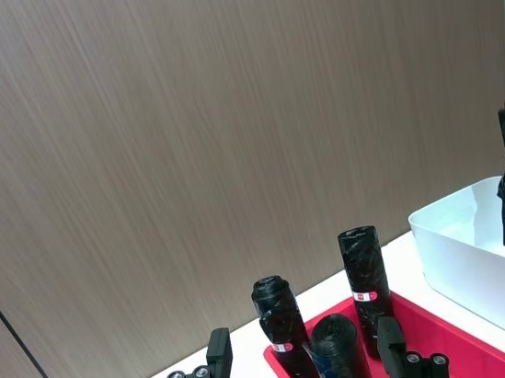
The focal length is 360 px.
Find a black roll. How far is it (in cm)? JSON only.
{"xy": [358, 243], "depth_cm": 40.5}
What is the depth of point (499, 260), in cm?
38.1
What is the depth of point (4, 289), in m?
0.440
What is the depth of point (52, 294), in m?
0.465
